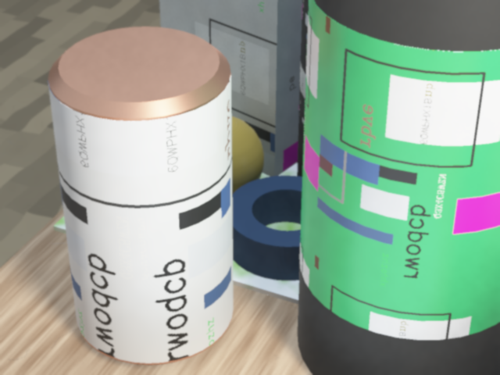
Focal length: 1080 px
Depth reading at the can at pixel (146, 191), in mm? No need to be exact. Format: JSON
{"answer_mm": 382}
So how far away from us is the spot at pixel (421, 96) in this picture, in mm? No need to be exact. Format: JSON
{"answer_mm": 330}
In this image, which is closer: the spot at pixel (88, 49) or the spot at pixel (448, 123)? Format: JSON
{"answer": "spot at pixel (448, 123)"}
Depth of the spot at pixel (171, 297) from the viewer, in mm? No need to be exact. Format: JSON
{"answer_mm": 411}
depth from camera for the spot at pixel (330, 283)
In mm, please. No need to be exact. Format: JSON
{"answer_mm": 392}
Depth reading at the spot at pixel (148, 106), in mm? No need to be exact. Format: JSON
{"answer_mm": 366}
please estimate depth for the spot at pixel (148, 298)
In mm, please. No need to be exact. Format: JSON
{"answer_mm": 410}
